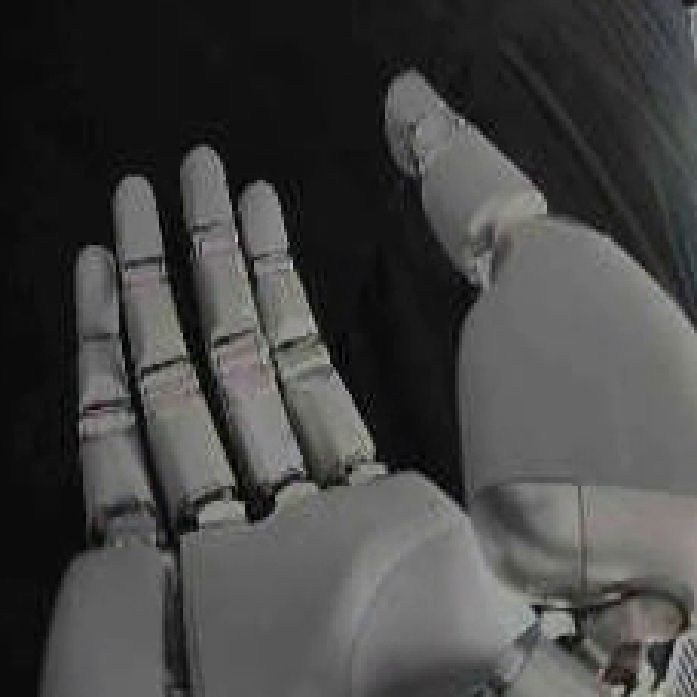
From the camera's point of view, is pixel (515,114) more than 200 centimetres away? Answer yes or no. No
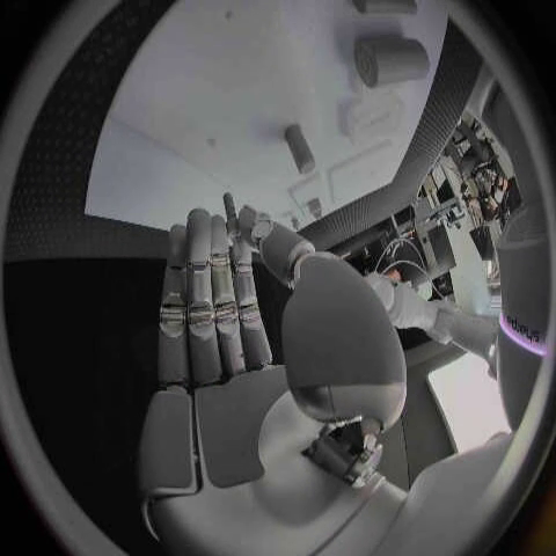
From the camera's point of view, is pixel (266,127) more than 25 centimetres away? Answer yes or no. No
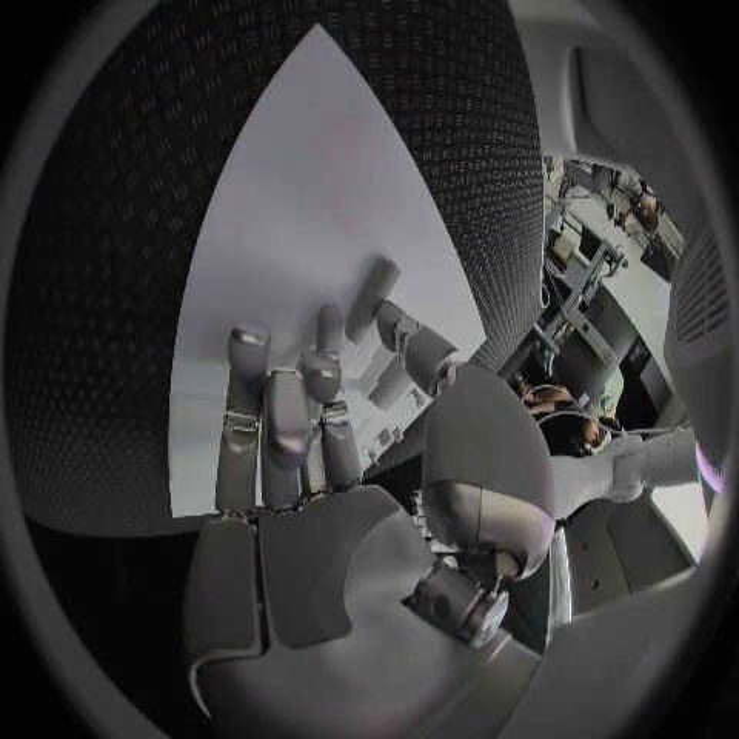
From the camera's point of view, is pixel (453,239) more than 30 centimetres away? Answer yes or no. No
